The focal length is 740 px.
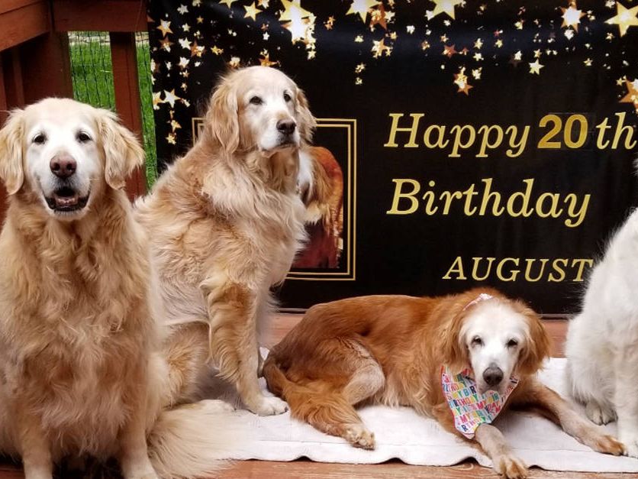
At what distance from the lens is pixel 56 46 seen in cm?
358

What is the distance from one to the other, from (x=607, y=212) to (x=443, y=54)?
1.10 metres

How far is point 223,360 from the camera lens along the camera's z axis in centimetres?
275

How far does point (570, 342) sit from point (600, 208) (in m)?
0.94

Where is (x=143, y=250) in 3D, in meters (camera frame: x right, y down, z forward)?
(-0.53, 0.03, 2.25)

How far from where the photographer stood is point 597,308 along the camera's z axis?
2.61 meters

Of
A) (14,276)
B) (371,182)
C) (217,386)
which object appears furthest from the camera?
(371,182)

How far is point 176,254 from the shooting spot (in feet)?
8.93

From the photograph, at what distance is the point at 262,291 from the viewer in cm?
280

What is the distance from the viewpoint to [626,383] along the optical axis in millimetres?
2500

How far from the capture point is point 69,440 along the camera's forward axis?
2.29m

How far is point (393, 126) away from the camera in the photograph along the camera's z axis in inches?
137

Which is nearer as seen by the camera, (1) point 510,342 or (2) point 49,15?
(1) point 510,342

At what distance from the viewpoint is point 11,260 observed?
2.11m

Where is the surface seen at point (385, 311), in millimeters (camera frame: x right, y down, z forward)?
(271, 291, 2998)

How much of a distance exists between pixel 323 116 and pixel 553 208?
119 cm

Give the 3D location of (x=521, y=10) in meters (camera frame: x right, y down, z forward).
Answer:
(0.90, -1.02, 3.27)

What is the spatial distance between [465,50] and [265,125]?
47.2 inches

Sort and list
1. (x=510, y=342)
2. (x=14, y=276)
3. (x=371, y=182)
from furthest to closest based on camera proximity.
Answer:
(x=371, y=182)
(x=510, y=342)
(x=14, y=276)

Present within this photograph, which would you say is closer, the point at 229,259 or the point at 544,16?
the point at 229,259

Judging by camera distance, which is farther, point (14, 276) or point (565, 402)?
point (565, 402)

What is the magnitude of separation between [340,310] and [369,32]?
128cm

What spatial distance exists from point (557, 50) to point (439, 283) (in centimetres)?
123
